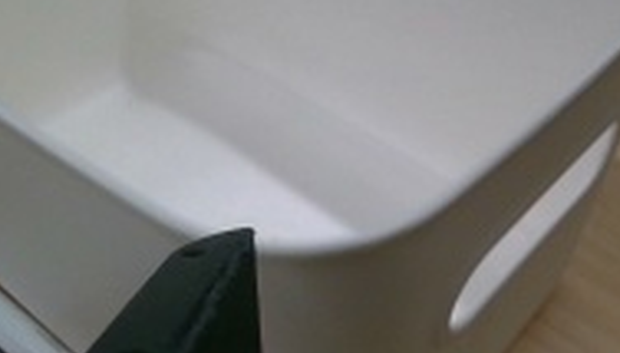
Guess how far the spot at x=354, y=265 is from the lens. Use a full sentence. The estimated depth of the spot at x=354, y=265 from the camera is 12.1 centimeters.
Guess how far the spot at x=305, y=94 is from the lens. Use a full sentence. The estimated depth of the spot at x=305, y=94 from the camera is 36.8 centimeters.
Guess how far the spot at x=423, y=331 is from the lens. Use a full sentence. The estimated depth of the spot at x=423, y=331 from the camera is 15.6 centimeters.
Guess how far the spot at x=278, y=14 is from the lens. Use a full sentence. The estimated depth of the spot at x=278, y=14 from the camera is 35.8 centimeters.
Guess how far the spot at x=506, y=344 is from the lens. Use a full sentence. The estimated depth of the spot at x=506, y=344 from the camera is 25.2 centimeters.
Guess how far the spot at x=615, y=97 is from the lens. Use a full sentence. The estimated depth of the spot at x=615, y=97 from the camera is 18.1 centimeters.
